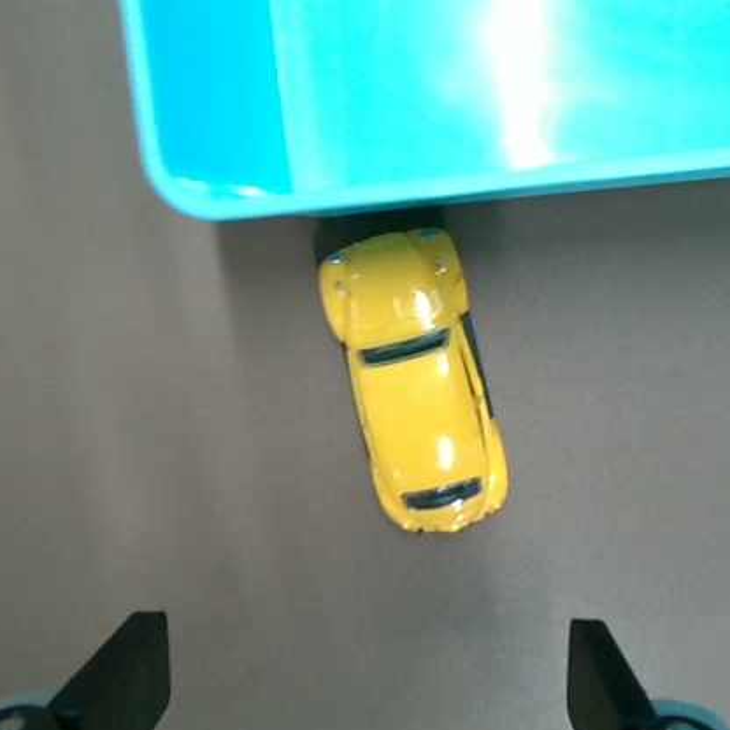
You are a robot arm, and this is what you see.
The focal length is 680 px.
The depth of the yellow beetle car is 9 in.
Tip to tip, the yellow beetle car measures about 4 in.
